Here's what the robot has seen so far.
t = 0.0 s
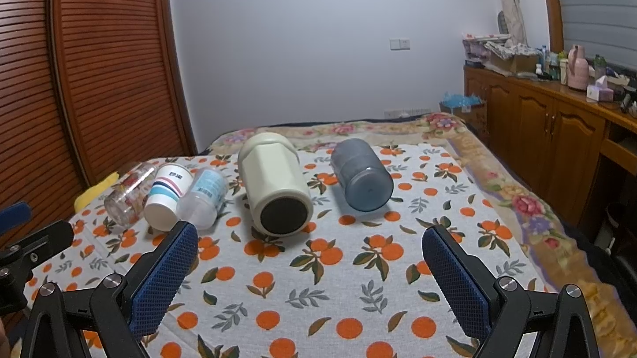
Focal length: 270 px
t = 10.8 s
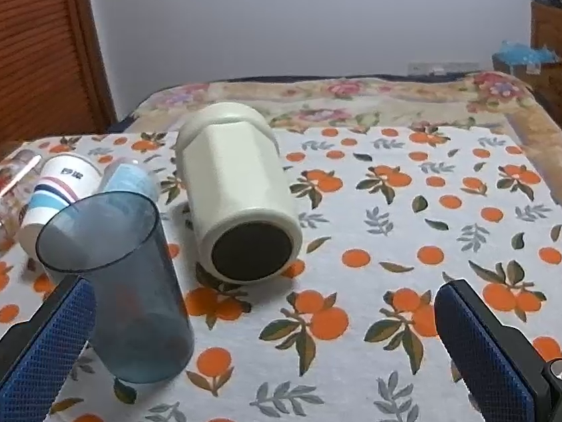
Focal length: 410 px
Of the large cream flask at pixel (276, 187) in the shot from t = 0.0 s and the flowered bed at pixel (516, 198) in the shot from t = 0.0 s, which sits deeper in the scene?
The flowered bed

